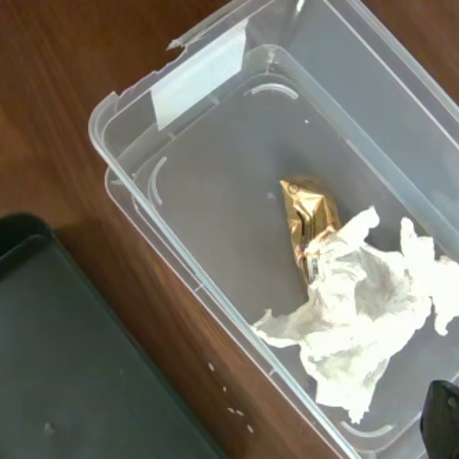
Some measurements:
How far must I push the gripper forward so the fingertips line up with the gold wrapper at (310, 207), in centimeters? 24.2 centimeters
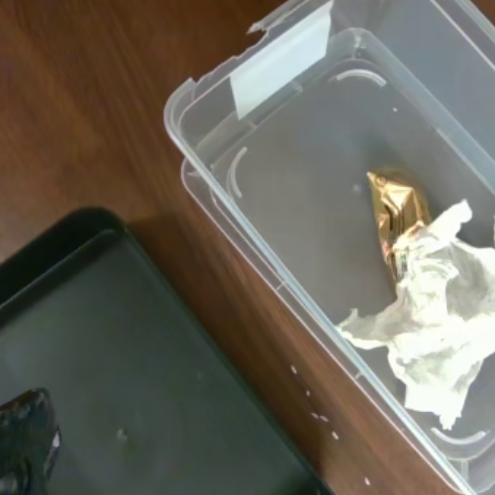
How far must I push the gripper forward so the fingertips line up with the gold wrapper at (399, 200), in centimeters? 24.0 centimeters
